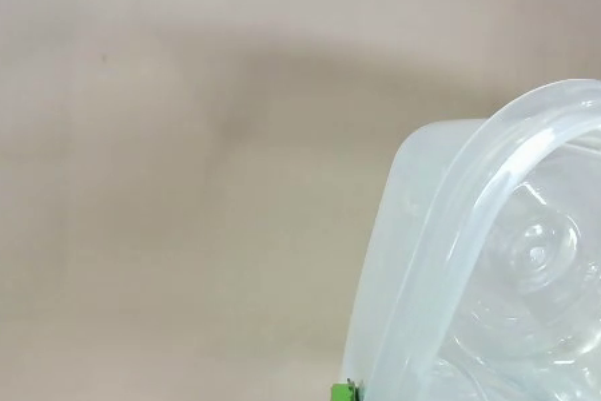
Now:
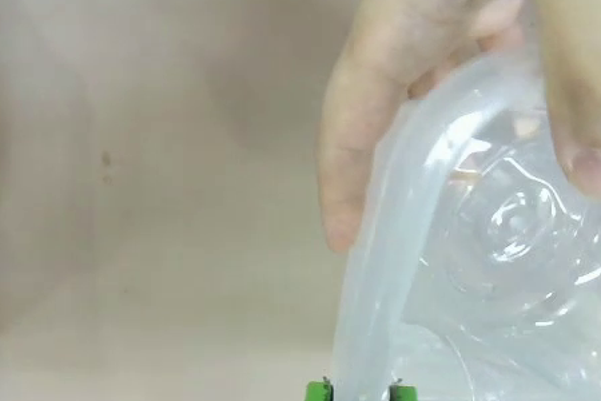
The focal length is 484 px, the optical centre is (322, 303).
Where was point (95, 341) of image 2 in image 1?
[58, 121]
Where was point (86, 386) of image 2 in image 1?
[41, 181]
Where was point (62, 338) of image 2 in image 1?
[21, 118]
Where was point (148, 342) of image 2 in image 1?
[117, 124]
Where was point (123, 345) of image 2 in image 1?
[88, 126]
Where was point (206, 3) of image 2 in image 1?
out of view
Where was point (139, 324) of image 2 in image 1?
[109, 100]
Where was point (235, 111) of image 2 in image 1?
out of view
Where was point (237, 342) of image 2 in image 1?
[216, 130]
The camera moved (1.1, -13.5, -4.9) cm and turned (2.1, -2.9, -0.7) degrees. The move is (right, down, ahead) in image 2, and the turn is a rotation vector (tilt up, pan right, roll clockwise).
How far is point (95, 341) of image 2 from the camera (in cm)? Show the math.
In image 1: (58, 121)
Lens distortion: too large to triangulate
Depth by eye: about 32.3 cm
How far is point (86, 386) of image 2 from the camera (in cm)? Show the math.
In image 1: (41, 181)
Lens distortion: too large to triangulate
Depth by eye: about 33.5 cm
